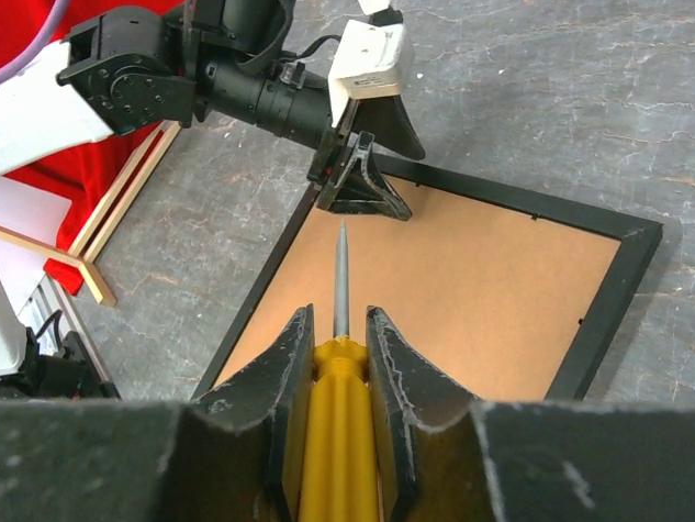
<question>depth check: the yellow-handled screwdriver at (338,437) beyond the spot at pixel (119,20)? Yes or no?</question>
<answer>No</answer>
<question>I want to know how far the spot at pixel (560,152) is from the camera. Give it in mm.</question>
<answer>419mm</answer>
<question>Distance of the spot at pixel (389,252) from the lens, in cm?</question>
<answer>45.7cm</answer>
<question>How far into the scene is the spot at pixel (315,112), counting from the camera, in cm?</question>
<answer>36.7cm</answer>
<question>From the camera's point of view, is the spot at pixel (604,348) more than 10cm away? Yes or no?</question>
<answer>Yes</answer>
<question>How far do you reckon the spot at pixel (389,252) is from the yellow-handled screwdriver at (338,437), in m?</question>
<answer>0.365m</answer>
